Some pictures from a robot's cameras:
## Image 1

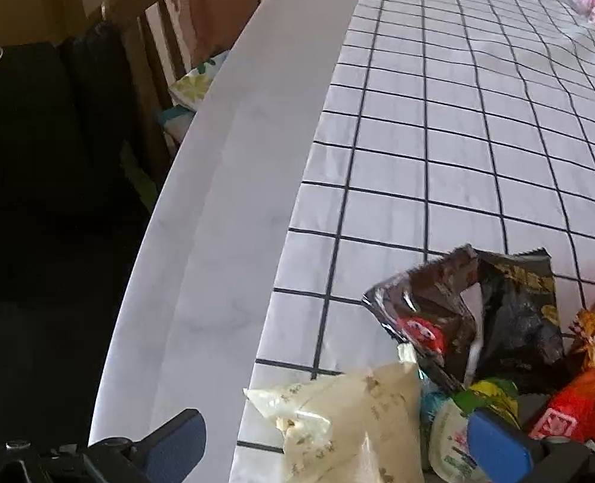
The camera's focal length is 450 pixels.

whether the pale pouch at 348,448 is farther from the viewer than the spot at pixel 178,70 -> No.
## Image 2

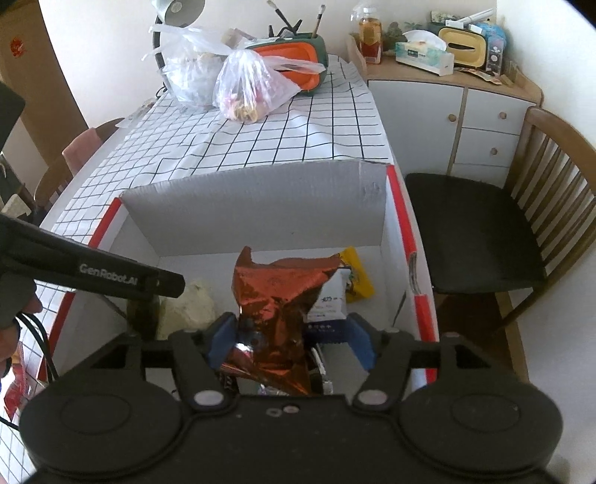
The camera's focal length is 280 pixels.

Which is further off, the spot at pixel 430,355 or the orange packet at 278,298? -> The orange packet at 278,298.
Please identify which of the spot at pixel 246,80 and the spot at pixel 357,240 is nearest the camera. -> The spot at pixel 357,240.
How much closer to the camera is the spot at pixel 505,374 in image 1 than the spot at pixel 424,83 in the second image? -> 40.4 centimeters.
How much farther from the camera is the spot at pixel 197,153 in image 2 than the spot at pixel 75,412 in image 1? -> 8.6 centimeters.
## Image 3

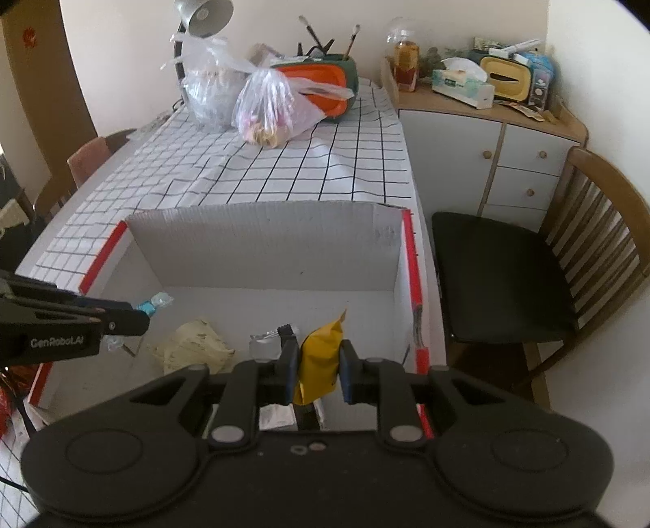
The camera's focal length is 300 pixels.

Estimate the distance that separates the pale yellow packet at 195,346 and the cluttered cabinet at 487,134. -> 79.7 centimeters.
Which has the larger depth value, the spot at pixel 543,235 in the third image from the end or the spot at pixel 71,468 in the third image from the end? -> The spot at pixel 543,235 in the third image from the end.
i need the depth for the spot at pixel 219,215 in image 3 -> 25.6 centimeters.
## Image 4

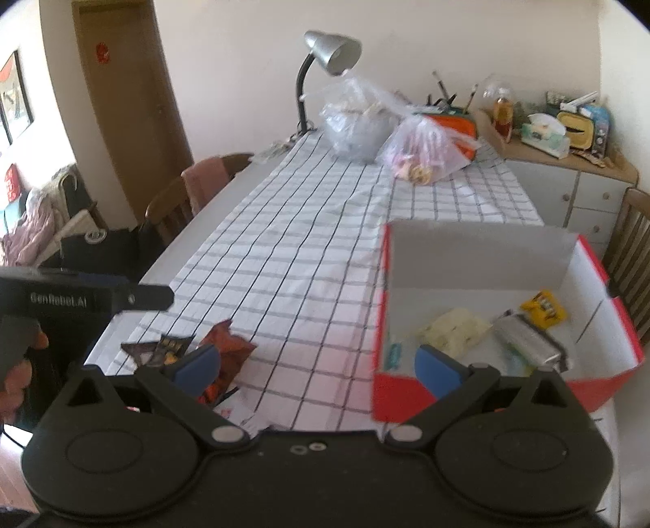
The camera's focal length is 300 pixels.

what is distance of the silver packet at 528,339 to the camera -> 27.4 centimeters.
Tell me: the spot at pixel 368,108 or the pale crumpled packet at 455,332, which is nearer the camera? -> The pale crumpled packet at 455,332.
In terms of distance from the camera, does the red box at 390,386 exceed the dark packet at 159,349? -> No.
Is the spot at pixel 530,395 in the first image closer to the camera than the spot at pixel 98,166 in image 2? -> Yes.
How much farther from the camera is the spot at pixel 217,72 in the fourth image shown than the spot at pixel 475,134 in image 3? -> 35.9 centimeters.
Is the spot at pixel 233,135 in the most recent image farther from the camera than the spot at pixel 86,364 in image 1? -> Yes.
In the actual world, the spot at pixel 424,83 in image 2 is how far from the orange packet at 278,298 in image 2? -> 74.2 centimeters.
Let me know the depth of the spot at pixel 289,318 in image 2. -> 12.3 centimeters.
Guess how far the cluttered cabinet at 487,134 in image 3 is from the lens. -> 63.5 centimeters.
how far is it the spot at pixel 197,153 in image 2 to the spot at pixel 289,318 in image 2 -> 44.9 centimeters.
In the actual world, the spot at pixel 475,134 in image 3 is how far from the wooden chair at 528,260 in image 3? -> 38.3 centimeters.
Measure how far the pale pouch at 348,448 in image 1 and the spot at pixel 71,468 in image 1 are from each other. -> 8.8 centimeters.
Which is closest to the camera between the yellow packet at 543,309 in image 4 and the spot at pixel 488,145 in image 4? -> The yellow packet at 543,309 in image 4.
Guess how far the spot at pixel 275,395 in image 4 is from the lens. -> 32.5 centimeters.
